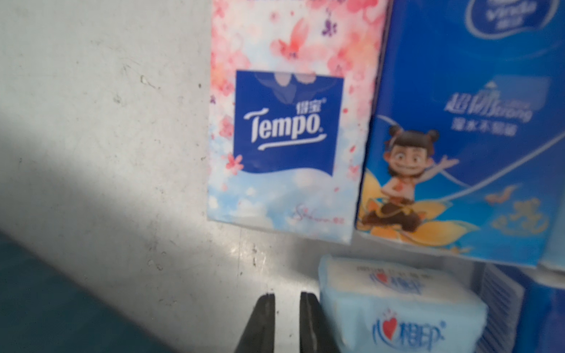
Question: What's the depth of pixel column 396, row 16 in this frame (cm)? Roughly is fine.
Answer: The depth is 6 centimeters.

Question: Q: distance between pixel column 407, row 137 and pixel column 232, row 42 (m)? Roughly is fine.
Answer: Close to 0.06 meters.

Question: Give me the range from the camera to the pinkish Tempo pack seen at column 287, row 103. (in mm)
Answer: About 73 millimeters from the camera.

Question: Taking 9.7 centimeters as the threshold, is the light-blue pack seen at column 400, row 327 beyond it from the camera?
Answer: no

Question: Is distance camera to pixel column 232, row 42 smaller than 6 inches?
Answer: yes

